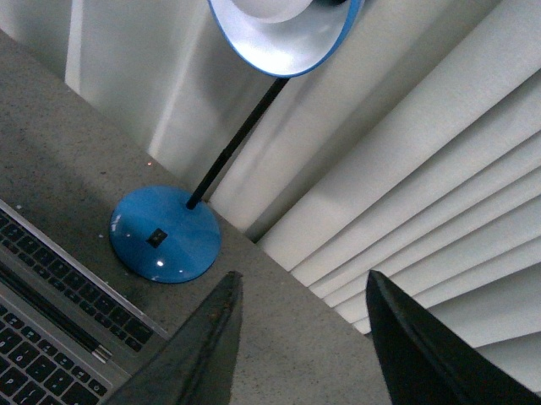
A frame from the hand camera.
| camera depth of the point at (199,271) | 41.8 centimetres |
| range to the point at (259,39) | 22.5 centimetres |
| the point at (27,34) depth from viewpoint | 48.8 centimetres |
| lens-to-point at (455,130) distance | 28.2 centimetres |
| depth at the point at (62,180) | 40.4 centimetres |
| camera range to the point at (510,259) | 33.4 centimetres |
